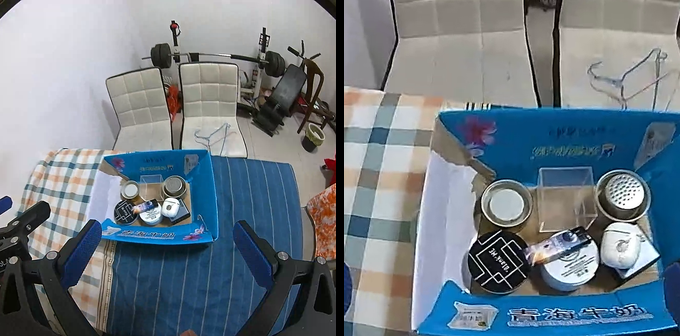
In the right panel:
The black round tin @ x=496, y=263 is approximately 7 cm in width.
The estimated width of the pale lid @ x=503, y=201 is 6 cm.
